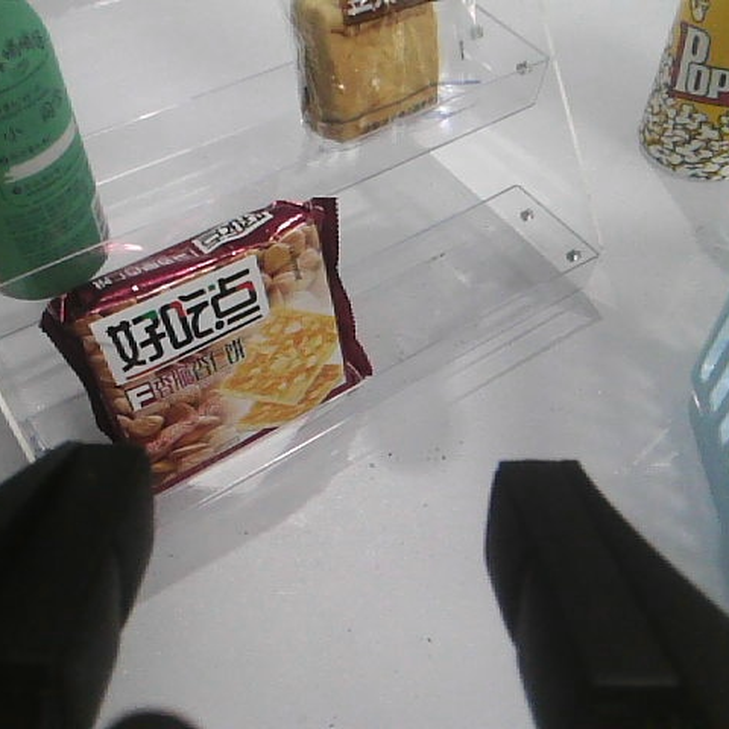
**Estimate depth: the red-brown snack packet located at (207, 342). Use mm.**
350 millimetres

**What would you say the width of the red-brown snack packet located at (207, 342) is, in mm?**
135 millimetres

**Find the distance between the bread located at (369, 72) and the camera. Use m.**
0.39 metres

